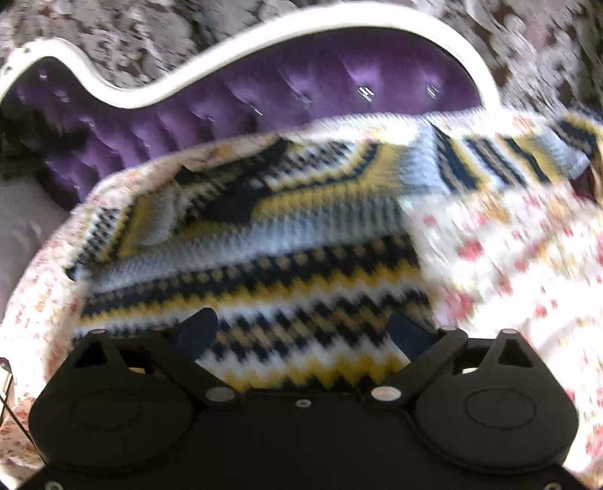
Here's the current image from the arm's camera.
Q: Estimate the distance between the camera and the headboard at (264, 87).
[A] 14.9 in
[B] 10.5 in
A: A
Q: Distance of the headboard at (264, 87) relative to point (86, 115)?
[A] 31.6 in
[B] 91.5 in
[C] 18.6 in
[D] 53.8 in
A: C
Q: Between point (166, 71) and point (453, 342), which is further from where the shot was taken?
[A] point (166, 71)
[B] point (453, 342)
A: A
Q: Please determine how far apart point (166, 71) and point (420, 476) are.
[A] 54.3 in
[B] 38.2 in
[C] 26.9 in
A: C
